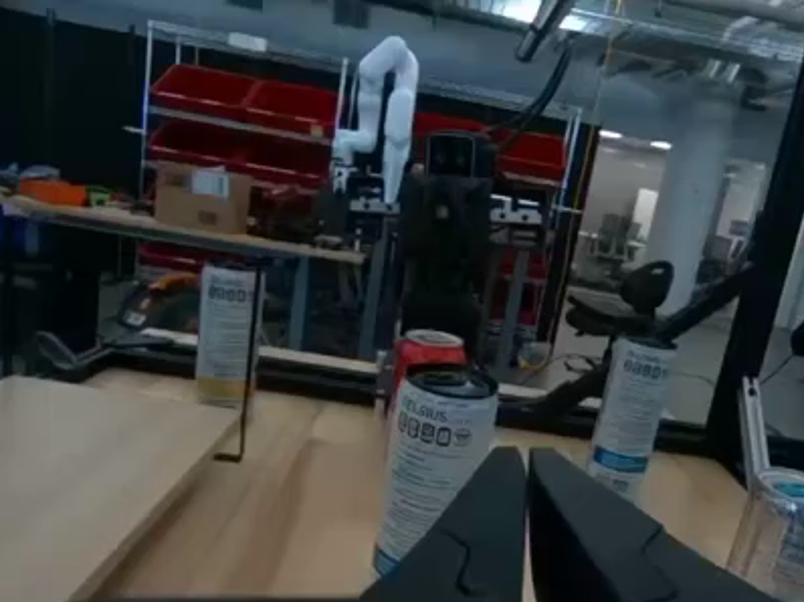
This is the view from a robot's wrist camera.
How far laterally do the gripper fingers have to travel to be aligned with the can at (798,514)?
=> Right 16.1 cm
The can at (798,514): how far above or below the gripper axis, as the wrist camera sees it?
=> Down 13.6 cm
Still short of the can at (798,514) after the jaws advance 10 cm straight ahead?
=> Yes
